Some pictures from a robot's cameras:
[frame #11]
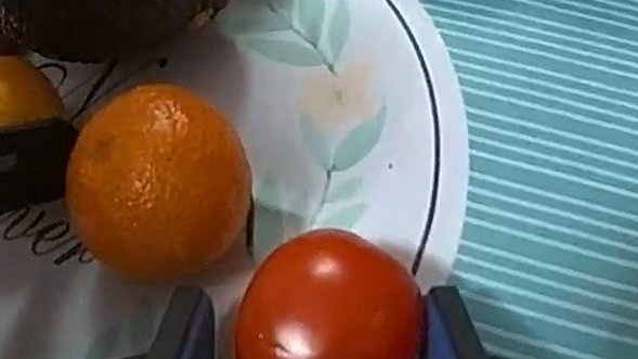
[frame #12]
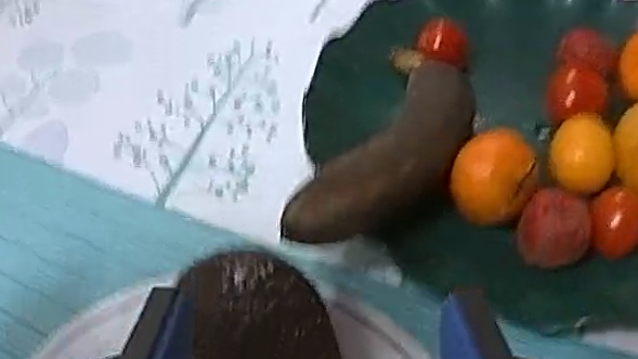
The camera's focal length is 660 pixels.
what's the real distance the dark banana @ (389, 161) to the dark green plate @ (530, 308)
83 mm
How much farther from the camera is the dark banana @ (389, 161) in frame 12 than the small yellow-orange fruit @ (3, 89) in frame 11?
119 mm
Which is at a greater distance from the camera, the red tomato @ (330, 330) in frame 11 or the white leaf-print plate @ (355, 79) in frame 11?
The white leaf-print plate
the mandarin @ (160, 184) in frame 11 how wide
38 mm
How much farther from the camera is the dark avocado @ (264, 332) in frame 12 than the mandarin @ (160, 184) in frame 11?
97 mm
